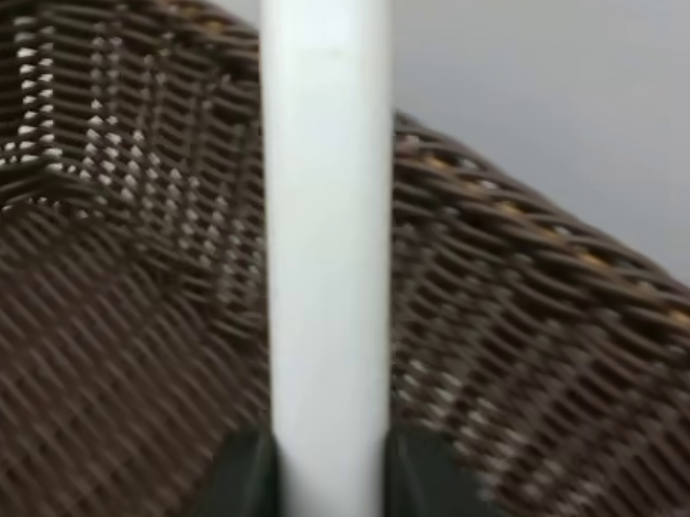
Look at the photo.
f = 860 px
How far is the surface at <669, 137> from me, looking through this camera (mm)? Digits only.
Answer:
351
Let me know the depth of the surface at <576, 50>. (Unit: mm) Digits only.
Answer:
351
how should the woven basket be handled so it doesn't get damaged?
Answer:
lift gently by the rim
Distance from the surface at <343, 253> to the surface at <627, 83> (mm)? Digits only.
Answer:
279
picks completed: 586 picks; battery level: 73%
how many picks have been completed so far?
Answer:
586 picks have been completed so far.
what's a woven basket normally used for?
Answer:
it's normally used for storing or carrying things.
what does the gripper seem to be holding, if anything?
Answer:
a smooth white cylindrical object
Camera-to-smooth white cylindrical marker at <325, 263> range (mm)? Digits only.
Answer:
101
